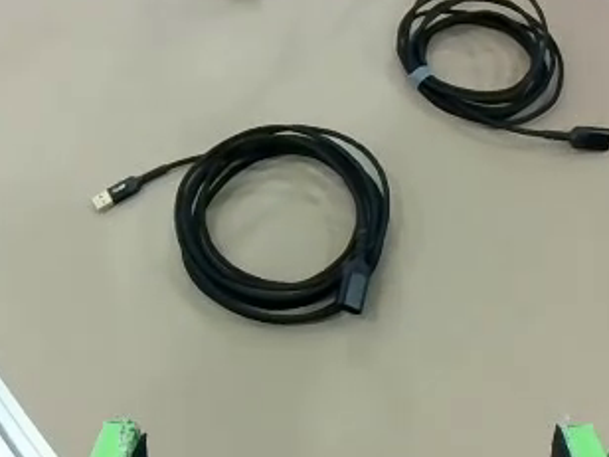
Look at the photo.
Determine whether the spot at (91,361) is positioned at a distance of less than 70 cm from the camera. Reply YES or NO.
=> YES.
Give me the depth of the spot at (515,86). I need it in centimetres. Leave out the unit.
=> 51.9
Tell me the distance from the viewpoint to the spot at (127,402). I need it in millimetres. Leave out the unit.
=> 430
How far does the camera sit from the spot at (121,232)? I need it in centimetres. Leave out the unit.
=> 49.0
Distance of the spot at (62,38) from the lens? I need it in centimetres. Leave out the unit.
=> 59.0
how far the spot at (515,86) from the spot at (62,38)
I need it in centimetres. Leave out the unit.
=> 38.1
